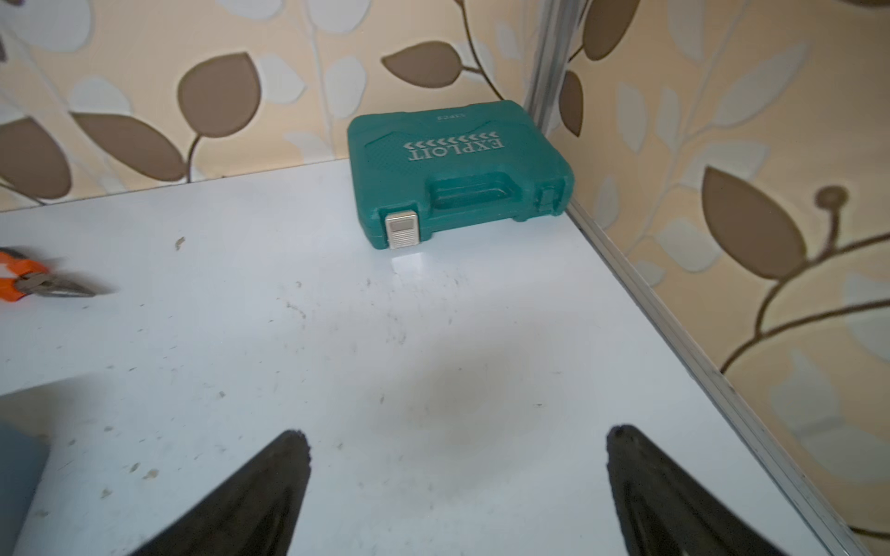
Along its own axes, the gripper should go toward the green tool case at (x=449, y=168) by one centimetre left and three centimetres up.
From the viewpoint of this photo, the green tool case at (x=449, y=168) is thirty-six centimetres away.
